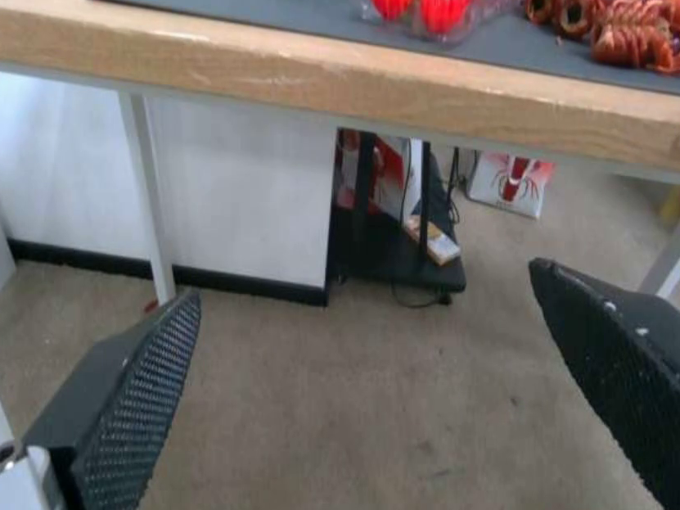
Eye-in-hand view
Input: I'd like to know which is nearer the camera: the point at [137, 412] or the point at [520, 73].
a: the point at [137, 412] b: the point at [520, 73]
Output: a
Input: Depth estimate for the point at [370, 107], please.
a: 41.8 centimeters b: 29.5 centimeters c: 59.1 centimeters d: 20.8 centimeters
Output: d
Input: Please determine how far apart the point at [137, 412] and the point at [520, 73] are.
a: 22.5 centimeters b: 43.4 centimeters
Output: a
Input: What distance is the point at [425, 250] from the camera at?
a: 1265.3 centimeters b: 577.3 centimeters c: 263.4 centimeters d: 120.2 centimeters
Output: d
